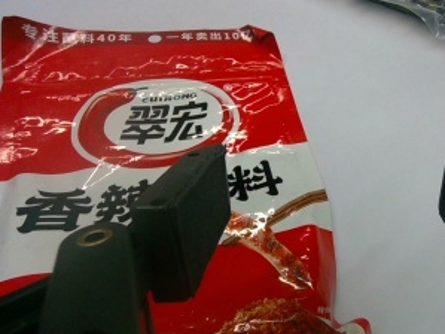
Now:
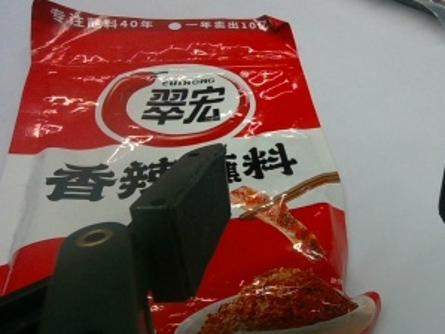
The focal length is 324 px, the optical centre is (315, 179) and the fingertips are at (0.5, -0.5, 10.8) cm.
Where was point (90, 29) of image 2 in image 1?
[65, 45]
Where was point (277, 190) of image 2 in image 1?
[262, 212]
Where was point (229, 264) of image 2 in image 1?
[211, 297]
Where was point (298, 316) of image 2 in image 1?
out of view
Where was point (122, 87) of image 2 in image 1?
[100, 105]
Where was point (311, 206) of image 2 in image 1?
[297, 229]
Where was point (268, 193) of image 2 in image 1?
[252, 215]
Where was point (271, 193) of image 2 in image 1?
[255, 215]
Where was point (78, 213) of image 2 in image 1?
[50, 246]
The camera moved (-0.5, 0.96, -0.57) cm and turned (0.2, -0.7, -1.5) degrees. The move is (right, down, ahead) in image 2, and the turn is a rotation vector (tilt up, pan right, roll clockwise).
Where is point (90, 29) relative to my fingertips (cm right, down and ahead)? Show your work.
In image 1: (65, 45)
Lens distortion: small
Without the rotation = (65, 45) rotated by (-0.2, 0.7, 1.5) degrees = (75, 41)
Parallax in x = 75 - 90 = -15 px
Pixels from centre = 75 - 315 = -240 px
Depth = (focal length · move right - pixels from centre · move ahead) / parallax = (324 · (-0.5) - (-240) · (-0.57)) / (-15) = (-162 - 136.8) / (-15) = -298.8 / (-15) = 19.9 cm
Right of the camera ≈ -14.0 cm
Down from the camera ≈ -9.3 cm
Offset = (right, down, depth) - fingertips = (-14.0, -9.3, 19.9) - (0.5, -0.5, 10.8) = (-14.5, -8.8, 9.1) cm
Between the fingers? no
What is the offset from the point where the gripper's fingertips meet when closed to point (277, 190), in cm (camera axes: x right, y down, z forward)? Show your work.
In image 1: (262, 212)
Lens distortion: small
Without the rotation = (262, 212) rotated by (-0.2, 0.7, 1.5) degrees = (265, 212)
Parallax in y = 212 - 190 = 22 px
Pixels from centre = 212 - 179 = 33 px
Depth = (focal length · move down - pixels from centre · move ahead) / parallax = (324 · 0.96 - 33 · (-0.57)) / 22 = (311.04 - (-18.81)) / 22 = 329.85 / 22 = 15.0 cm
Right of the camera = (x - centre x) · depth / focal length = (277 - 315) · 15.0 / 324 = -1.8 cm
Down from the camera = (y - centre y) · depth / focal length = (190 - 179) · 15.0 / 324 = 0.5 cm
Offset = (right, down, depth) - fingertips = (-1.8, 0.5, 15.0) - (0.5, -0.5, 10.8) = (-2.3, 1.0, 4.2) cm
Between the fingers? no
